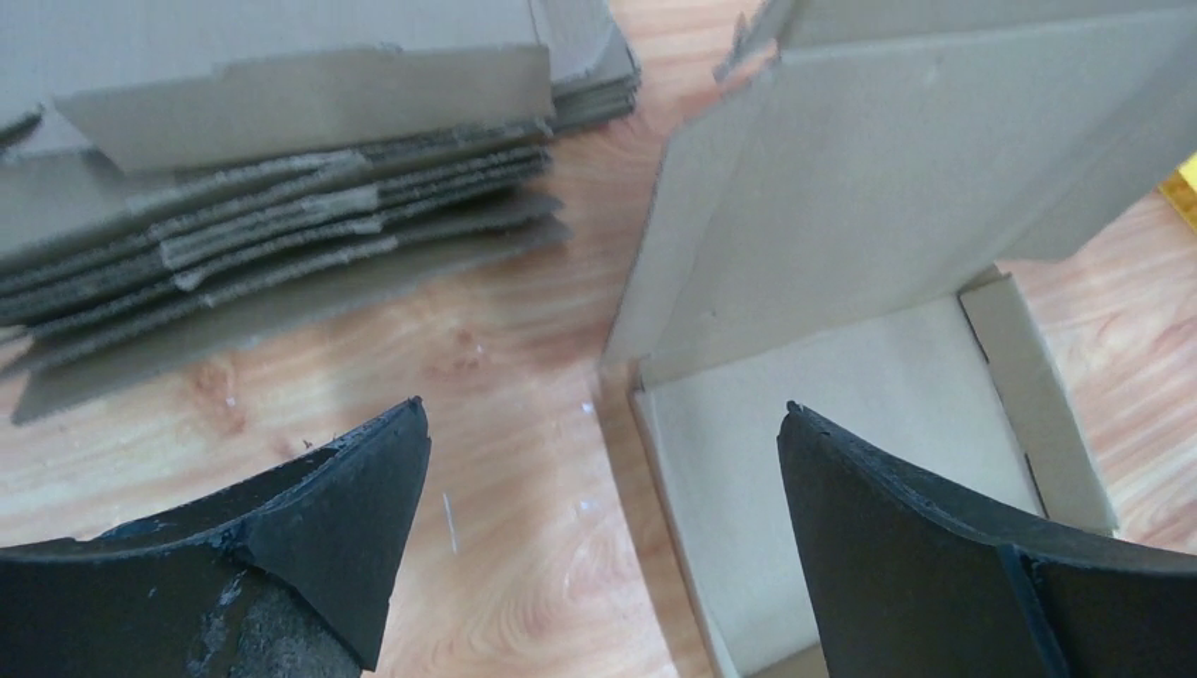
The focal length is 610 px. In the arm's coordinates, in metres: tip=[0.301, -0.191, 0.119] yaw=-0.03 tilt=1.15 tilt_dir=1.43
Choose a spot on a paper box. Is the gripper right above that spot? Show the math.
Paper box: pixel (949, 133)
Where the gripper would land: (536, 448)
Error right in the picture ≈ 0.099 m
Error up in the picture ≈ 0.086 m
Picture right, in the arm's axes = (cos(yaw), sin(yaw)) = (cos(-0.03), sin(-0.03)) = (1.000, -0.030)
Picture up, in the arm's axes = (-sin(yaw), cos(yaw)) = (0.030, 1.000)
Move = error right · picture right + error up · picture up = 0.099 · (1.000, -0.030) + 0.086 · (0.030, 1.000) = (0.102, 0.083) m
Target = tip + move = (0.301, -0.191) + (0.102, 0.083) = (0.403, -0.108) m
Distance to move = √(0.102² + 0.083²) = 0.132 m
Lined up (within 0.02 m)? 0.132 ≥ 0.02, so no
